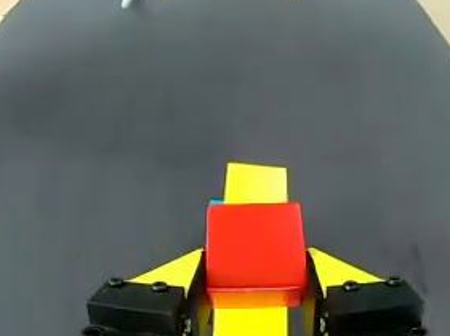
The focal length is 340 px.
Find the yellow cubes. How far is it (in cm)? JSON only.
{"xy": [255, 184], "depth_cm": 16.4}
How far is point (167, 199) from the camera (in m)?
0.247
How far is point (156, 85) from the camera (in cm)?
32.0
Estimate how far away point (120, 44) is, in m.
0.355
